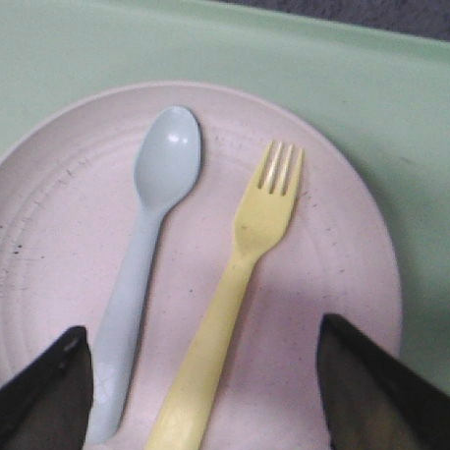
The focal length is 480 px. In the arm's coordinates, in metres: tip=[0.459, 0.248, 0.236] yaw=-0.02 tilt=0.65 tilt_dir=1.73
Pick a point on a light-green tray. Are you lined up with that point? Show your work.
Light-green tray: at (421, 112)
Spot straight below the gripper: (244, 359)
Offset right in the picture ≈ 0.094 m
Offset up in the picture ≈ 0.119 m
Picture right, in the arm's axes = (cos(yaw), sin(yaw)) = (cos(-0.02), sin(-0.02)) = (1.000, -0.020)
Picture up, in the arm's axes = (-sin(yaw), cos(yaw)) = (0.020, 1.000)
Move = offset right · picture right + offset up · picture up = 0.094 · (1.000, -0.020) + 0.119 · (0.020, 1.000) = (0.096, 0.117) m
Target = tip + move = (0.459, 0.248) + (0.096, 0.117) = (0.555, 0.365) m
Length of the move = √(0.096² + 0.117²) = 0.151 m
Lined up (within 0.02 m)? 0.151 ≥ 0.02, so no
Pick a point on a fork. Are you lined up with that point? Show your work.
Fork: at (265, 208)
Spot straight below the gripper: (244, 359)
Offset right in the picture ≈ 0.014 m
Offset up in the picture ≈ 0.070 m
Picture right, in the arm's axes = (cos(yaw), sin(yaw)) = (cos(-0.02), sin(-0.02)) = (1.000, -0.020)
Picture up, in the arm's axes = (-sin(yaw), cos(yaw)) = (0.020, 1.000)
Move = offset right · picture right + offset up · picture up = 0.014 · (1.000, -0.020) + 0.070 · (0.020, 1.000) = (0.015, 0.070) m
Target = tip + move = (0.459, 0.248) + (0.015, 0.070) = (0.474, 0.318) m
Length of the move = √(0.015² + 0.070²) = 0.072 m
Lined up (within 0.02 m)? 0.072 ≥ 0.02, so no
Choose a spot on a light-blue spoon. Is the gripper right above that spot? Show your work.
Light-blue spoon: at (169, 156)
Spot straight below the gripper: (244, 359)
Offset right in the picture ≈ -0.033 m
Offset up in the picture ≈ 0.099 m
Picture right, in the arm's axes = (cos(yaw), sin(yaw)) = (cos(-0.02), sin(-0.02)) = (1.000, -0.020)
Picture up, in the arm's axes = (-sin(yaw), cos(yaw)) = (0.020, 1.000)
Move = offset right · picture right + offset up · picture up = -0.033 · (1.000, -0.020) + 0.099 · (0.020, 1.000) = (-0.031, 0.100) m
Target = tip + move = (0.459, 0.248) + (-0.031, 0.100) = (0.428, 0.348) m
Length of the move = √((-0.031)² + 0.100²) = 0.105 m
Lined up (within 0.02 m)? 0.105 ≥ 0.02, so no
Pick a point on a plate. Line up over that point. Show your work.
Plate: at (40, 243)
Spot straight below the gripper: (244, 359)
Offset right in the picture ≈ -0.098 m
Offset up in the picture ≈ 0.058 m
Picture right, in the arm's axes = (cos(yaw), sin(yaw)) = (cos(-0.02), sin(-0.02)) = (1.000, -0.020)
Picture up, in the arm's axes = (-sin(yaw), cos(yaw)) = (0.020, 1.000)
Move = offset right · picture right + offset up · picture up = -0.098 · (1.000, -0.020) + 0.058 · (0.020, 1.000) = (-0.097, 0.060) m
Target = tip + move = (0.459, 0.248) + (-0.097, 0.060) = (0.362, 0.308) m
Length of the move = √((-0.097)² + 0.060²) = 0.114 m
Lined up to begin with (within 0.02 m)? 0.114 ≥ 0.02, so no
